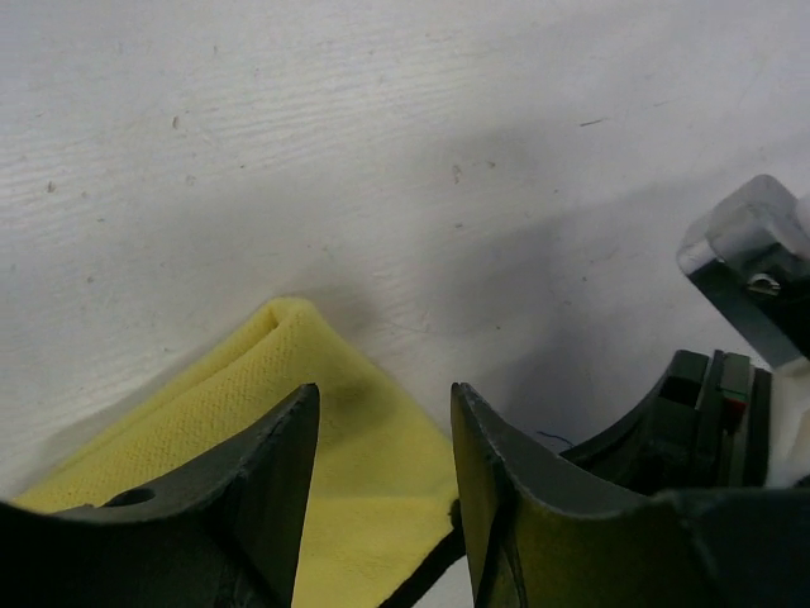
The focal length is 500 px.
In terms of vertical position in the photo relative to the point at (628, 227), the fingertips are further down.
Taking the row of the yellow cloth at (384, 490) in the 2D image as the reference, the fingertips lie above it.
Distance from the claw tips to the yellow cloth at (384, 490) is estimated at 8 cm.
